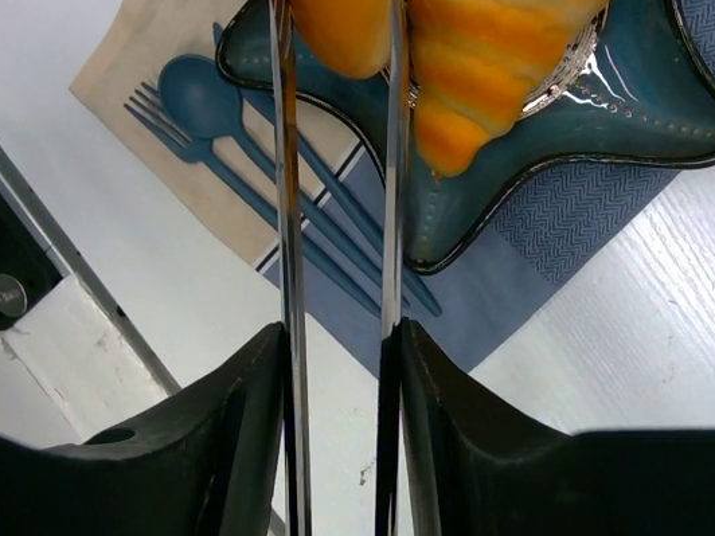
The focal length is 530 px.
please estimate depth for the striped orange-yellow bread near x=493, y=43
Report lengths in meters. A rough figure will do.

0.18 meters.

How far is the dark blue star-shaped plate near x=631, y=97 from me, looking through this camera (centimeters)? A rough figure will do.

21 centimeters.

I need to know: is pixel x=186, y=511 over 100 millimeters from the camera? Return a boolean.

False

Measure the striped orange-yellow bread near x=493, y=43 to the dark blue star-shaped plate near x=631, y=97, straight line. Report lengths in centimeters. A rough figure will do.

7 centimeters.

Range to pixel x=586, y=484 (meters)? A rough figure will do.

0.03 meters.

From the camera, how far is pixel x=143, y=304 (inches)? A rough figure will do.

13 inches.

